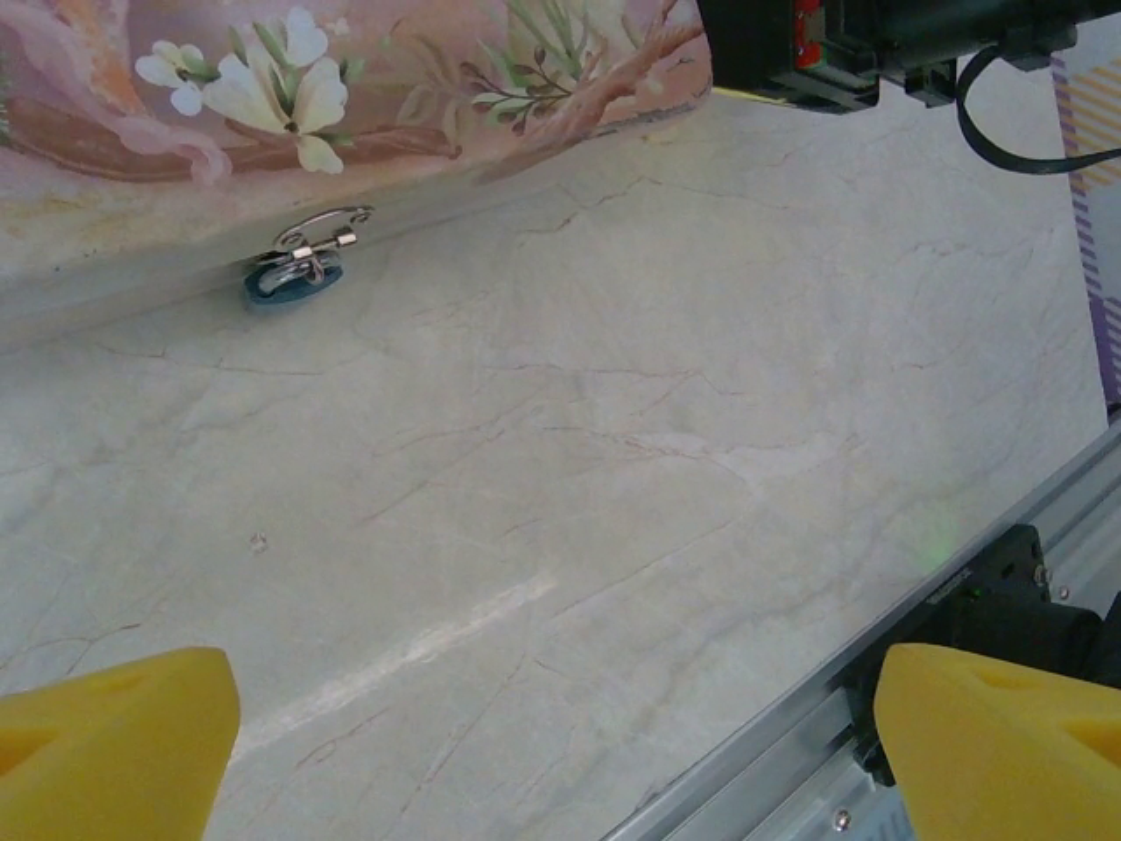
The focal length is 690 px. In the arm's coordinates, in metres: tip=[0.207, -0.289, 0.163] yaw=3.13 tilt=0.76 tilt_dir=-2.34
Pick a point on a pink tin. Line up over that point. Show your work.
Pink tin: at (351, 70)
Spot straight below the gripper: (300, 563)
Gap right in the picture ≈ -0.013 m (measured in the arm's xy plane; from this camera angle, the point appears right of the landing spot)
Gap up in the picture ≈ 0.111 m
Picture right, in the arm's axes = (cos(yaw), sin(yaw)) = (cos(3.13), sin(3.13)) = (-1.000, 0.012)
Picture up, in the arm's axes = (-sin(yaw), cos(yaw)) = (-0.012, -1.000)
Move = gap right × picture right + gap up × picture up = -0.013 × (-1.000, 0.012) + 0.111 × (-0.012, -1.000) = (0.012, -0.111) m
Goal = tip + move = (0.207, -0.289) + (0.012, -0.111) = (0.219, -0.400) m
Length of the move = √(0.012² + (-0.111)²) = 0.112 m
Lined up to begin with (within 0.02 m)? 0.112 ≥ 0.02, so no
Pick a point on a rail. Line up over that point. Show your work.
Rail: at (824, 745)
Spot straight below the gripper: (300, 563)
Gap right in the picture ≈ 0.251 m
Gap up in the picture ≈ -0.109 m
Picture right, in the arm's axes = (cos(yaw), sin(yaw)) = (cos(3.13), sin(3.13)) = (-1.000, 0.012)
Picture up, in the arm's axes = (-sin(yaw), cos(yaw)) = (-0.012, -1.000)
Move = gap right × picture right + gap up × picture up = 0.251 × (-1.000, 0.012) + (-0.109) × (-0.012, -1.000) = (-0.250, 0.112) m
Goal = tip + move = (0.207, -0.289) + (-0.250, 0.112) = (-0.043, -0.177) m
Length of the move = √((-0.250)² + 0.112²) = 0.274 m
Lined up to begin with (within 0.02 m)? 0.274 ≥ 0.02, so no
